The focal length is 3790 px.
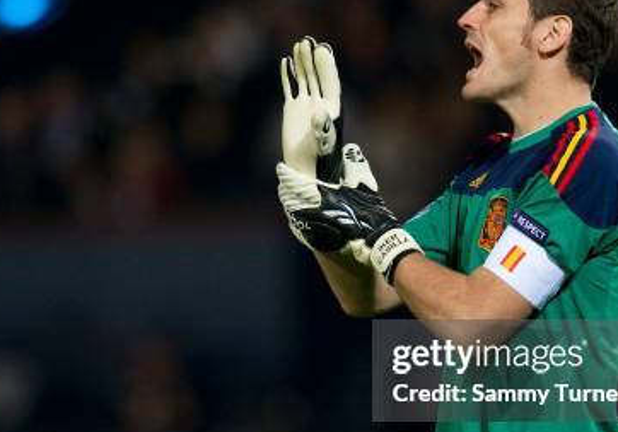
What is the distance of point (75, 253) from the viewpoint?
1026 inches

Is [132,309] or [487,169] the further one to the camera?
[132,309]

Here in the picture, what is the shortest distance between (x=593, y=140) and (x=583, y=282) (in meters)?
0.34

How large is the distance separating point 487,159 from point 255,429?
12.4 meters

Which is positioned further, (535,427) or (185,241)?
(185,241)

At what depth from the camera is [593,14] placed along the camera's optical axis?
30.7 ft

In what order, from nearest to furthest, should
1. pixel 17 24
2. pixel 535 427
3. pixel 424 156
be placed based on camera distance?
1. pixel 535 427
2. pixel 424 156
3. pixel 17 24

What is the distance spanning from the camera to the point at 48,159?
27678 millimetres

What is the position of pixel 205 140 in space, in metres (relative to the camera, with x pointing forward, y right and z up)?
(26.22, -0.72, 0.52)

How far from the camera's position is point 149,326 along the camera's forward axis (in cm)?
2552

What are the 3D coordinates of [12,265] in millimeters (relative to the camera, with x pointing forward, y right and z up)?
(26529, -2077, -347)

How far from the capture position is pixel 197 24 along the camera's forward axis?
29.6 metres

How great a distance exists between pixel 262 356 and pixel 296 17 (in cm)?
274

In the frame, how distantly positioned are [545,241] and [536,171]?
362mm

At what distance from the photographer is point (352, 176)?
9.83m

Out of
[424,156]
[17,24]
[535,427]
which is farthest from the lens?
[17,24]

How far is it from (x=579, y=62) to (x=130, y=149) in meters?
16.8

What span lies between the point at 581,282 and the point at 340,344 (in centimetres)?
1295

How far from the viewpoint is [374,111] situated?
23276mm

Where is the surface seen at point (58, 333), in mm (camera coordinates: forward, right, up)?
(25637, -1695, -798)

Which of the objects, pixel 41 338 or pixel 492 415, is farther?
pixel 41 338

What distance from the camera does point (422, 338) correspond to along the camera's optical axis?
1483 centimetres

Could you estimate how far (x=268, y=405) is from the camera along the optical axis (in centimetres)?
2218
